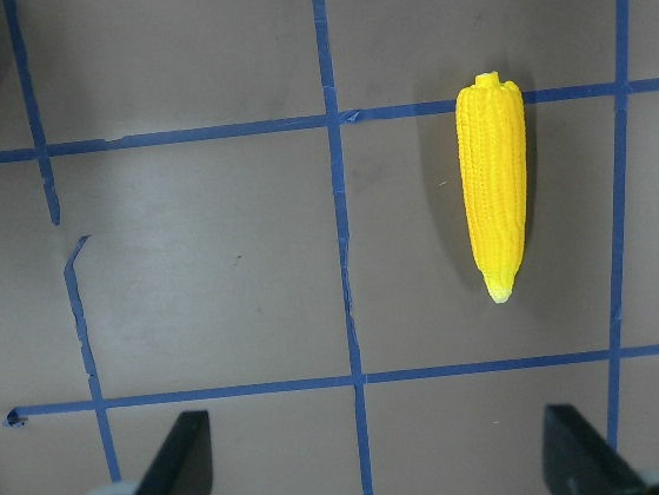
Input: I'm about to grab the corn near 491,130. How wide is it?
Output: Roughly 47 mm.
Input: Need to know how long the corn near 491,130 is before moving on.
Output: Roughly 182 mm.
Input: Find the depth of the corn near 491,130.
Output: Roughly 406 mm.
